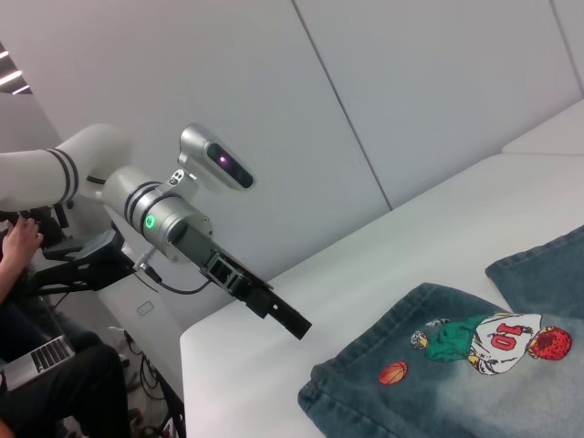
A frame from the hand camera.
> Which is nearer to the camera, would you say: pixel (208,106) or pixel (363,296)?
Pixel (363,296)
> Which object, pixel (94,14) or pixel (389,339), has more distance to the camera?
Pixel (94,14)
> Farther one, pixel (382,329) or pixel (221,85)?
Pixel (221,85)
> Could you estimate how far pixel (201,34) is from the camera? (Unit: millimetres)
About 811mm
